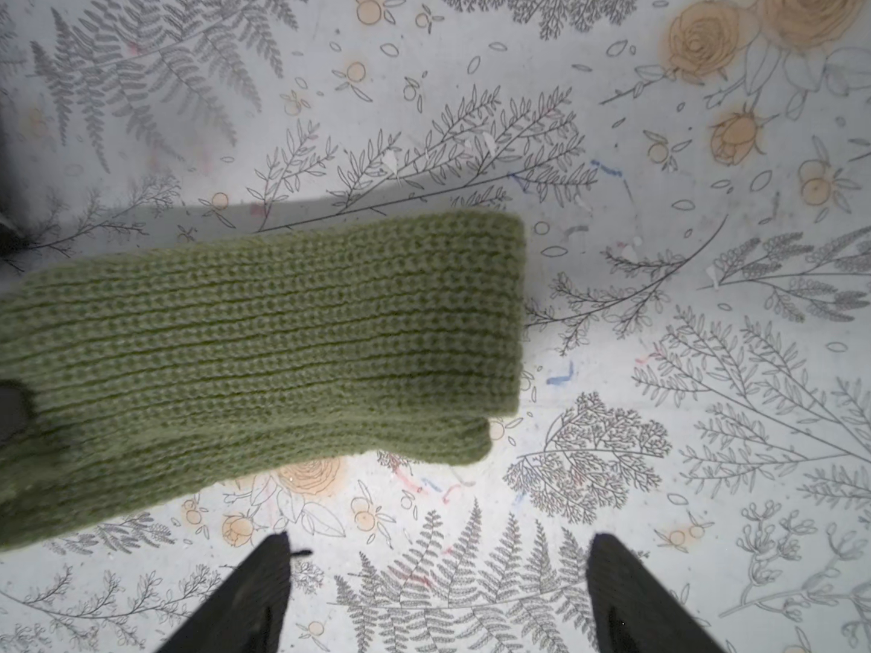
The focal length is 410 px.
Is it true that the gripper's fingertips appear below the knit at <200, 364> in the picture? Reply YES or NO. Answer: YES.
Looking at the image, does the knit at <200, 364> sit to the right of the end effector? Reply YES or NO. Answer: NO.
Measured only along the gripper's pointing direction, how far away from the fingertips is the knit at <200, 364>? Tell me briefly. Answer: Approximately 3.2 inches.
